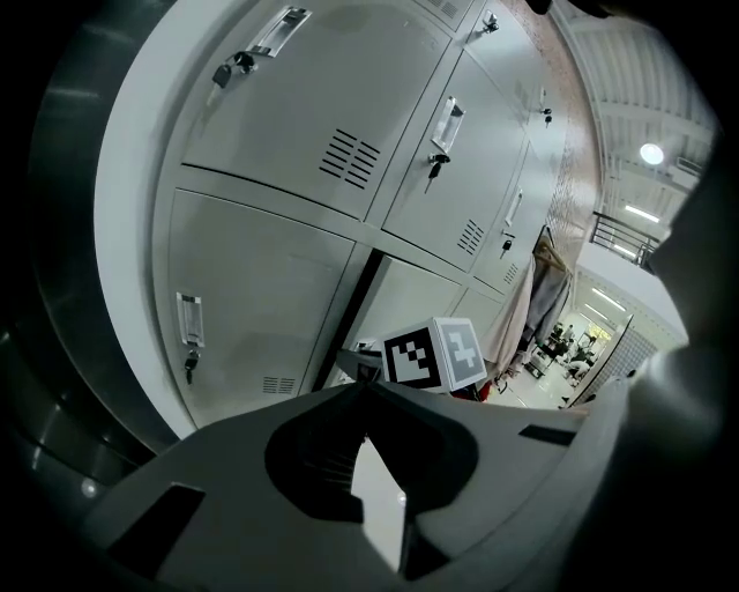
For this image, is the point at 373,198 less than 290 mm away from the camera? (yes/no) yes
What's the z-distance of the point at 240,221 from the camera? 18.4 cm
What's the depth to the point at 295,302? 26.4 cm
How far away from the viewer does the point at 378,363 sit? 19.6 cm
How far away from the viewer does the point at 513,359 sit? 154.5 cm
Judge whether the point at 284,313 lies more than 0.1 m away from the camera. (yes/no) yes
